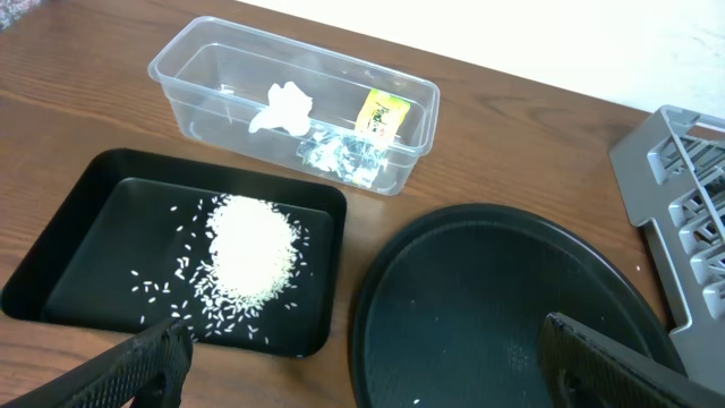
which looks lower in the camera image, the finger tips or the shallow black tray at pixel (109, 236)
the finger tips
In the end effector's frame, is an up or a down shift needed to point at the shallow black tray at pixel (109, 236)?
down
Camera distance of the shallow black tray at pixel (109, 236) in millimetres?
376
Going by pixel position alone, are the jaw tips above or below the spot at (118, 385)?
above
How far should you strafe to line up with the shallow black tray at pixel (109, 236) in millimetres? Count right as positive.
-264
